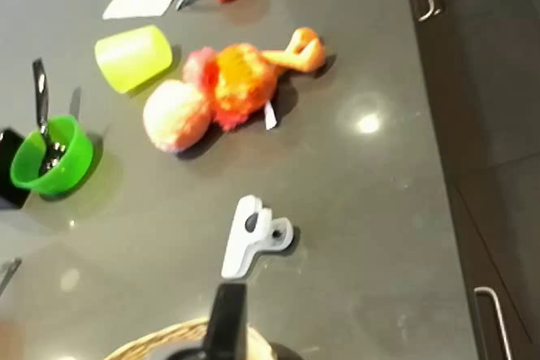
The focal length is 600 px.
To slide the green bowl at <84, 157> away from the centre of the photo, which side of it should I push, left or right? right
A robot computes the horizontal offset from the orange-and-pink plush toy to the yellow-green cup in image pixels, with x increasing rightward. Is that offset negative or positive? negative
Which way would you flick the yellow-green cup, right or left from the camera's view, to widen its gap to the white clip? left
